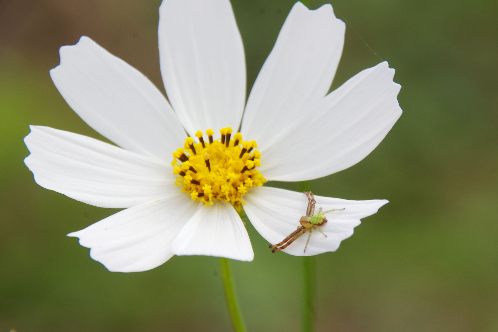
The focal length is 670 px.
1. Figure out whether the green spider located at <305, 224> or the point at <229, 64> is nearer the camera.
the green spider located at <305, 224>
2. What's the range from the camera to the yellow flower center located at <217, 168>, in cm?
about 13.6 cm
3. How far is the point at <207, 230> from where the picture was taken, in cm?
about 12.5 cm
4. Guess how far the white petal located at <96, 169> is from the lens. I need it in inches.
about 5.2 in
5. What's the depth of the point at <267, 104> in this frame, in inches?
about 5.5 in
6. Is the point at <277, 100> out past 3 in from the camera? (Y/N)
Y
